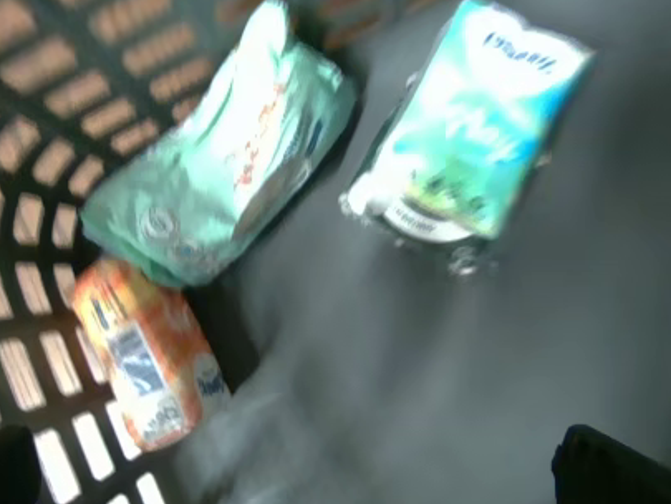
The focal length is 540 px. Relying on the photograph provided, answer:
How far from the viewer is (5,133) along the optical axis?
180 millimetres

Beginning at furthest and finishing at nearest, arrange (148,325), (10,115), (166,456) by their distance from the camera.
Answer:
1. (166,456)
2. (148,325)
3. (10,115)

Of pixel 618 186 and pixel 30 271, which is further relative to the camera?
pixel 618 186

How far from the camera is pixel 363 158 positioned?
252 millimetres

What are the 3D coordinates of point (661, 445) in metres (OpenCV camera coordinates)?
(0.137, 0.082, 0.235)

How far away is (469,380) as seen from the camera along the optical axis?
24.4 cm

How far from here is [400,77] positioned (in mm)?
253

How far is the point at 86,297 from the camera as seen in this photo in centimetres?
20.4

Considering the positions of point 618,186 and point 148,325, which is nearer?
point 148,325

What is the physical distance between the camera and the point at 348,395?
0.25 metres

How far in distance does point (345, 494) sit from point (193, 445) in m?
0.07

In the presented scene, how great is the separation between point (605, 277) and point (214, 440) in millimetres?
191

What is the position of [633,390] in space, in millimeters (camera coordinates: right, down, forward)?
(127, 60, 239)

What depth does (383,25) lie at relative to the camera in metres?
0.24

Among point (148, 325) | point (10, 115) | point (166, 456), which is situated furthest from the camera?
point (166, 456)

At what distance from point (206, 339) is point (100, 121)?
0.356 ft

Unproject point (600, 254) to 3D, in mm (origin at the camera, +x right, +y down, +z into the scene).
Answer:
(115, 1, 246)

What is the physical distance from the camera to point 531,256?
247 mm

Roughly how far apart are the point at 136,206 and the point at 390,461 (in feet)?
0.51

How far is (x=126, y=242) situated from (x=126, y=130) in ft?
0.17

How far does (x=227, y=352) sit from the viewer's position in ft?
0.83

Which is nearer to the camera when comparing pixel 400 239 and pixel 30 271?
pixel 30 271
